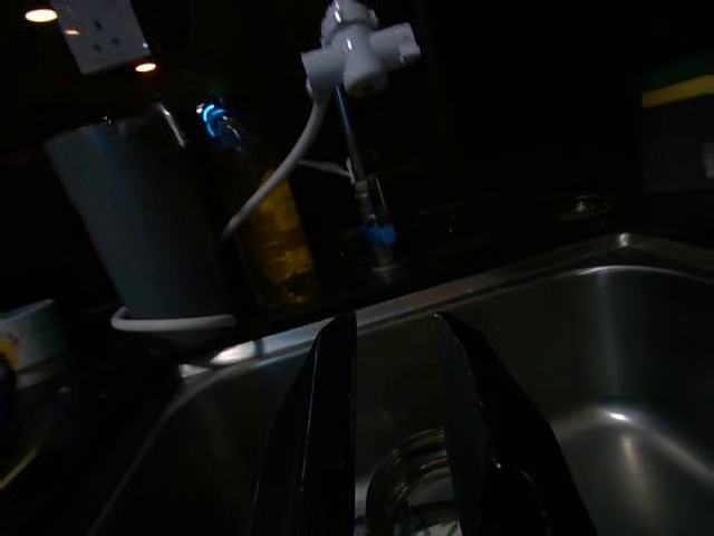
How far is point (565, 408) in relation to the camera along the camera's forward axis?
492 millimetres

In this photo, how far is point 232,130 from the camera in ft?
1.57

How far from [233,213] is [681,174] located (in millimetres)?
525

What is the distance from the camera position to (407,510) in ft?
1.51

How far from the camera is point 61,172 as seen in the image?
0.44 metres

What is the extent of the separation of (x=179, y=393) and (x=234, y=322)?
89mm

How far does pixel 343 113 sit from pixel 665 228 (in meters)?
0.35

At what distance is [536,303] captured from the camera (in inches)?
18.64

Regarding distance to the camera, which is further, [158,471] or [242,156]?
[242,156]

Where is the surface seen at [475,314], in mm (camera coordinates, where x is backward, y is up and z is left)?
(-478, -57, -126)

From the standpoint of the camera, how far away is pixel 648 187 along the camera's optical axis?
1.803ft

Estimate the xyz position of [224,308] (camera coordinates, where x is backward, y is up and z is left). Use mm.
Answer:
(-499, -54, 147)

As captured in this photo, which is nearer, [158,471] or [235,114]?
[158,471]

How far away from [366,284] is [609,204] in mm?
303

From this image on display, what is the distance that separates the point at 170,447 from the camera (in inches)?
15.56

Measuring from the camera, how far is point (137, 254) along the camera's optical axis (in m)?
0.45

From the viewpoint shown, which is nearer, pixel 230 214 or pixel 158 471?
pixel 158 471

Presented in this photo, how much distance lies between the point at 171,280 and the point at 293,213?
0.15 metres

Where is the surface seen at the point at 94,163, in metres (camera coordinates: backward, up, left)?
(-0.422, 0.091, 0.248)

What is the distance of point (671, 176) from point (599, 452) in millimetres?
330

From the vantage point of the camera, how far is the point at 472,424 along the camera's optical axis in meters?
0.07
